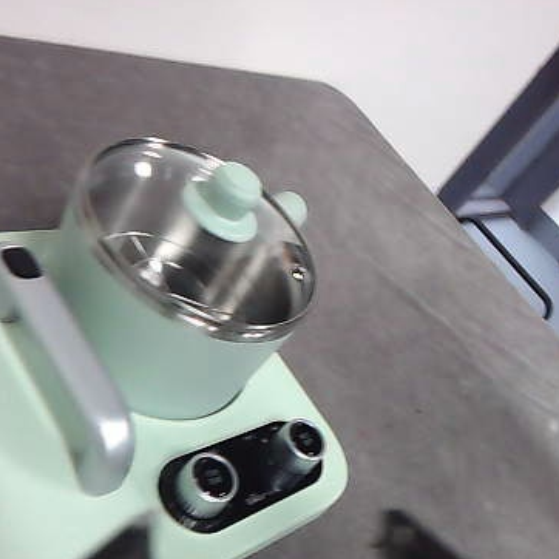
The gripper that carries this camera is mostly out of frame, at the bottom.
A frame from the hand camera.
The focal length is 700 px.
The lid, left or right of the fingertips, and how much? 5.2 centimeters to the left
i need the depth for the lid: approximately 41.7 centimeters
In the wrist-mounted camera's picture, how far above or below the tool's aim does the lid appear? 0.5 centimeters up
